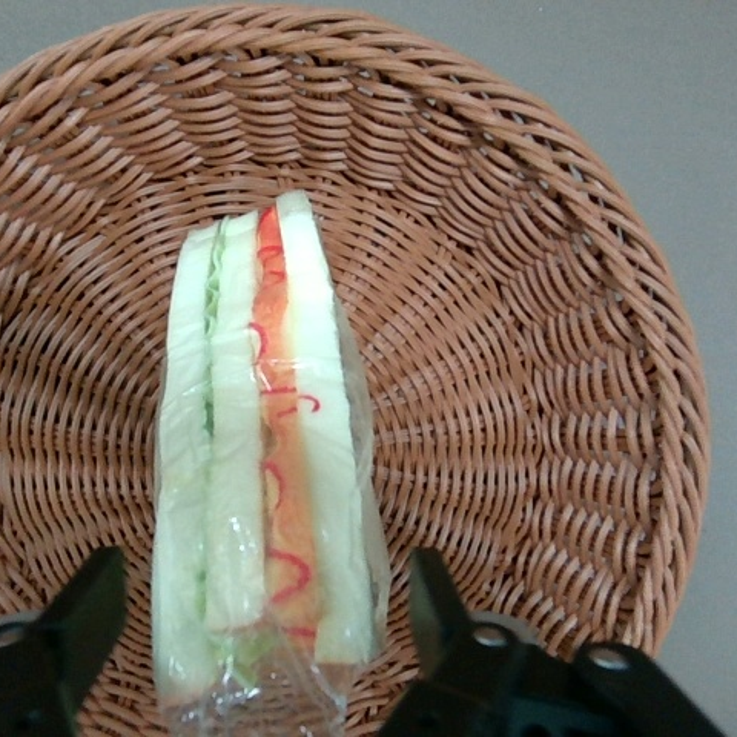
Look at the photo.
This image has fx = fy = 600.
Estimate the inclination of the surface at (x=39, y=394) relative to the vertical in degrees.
85°
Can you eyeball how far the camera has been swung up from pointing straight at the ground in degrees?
9°
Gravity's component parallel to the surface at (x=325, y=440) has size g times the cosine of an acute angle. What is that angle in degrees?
52°
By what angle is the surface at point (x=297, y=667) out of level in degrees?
5°
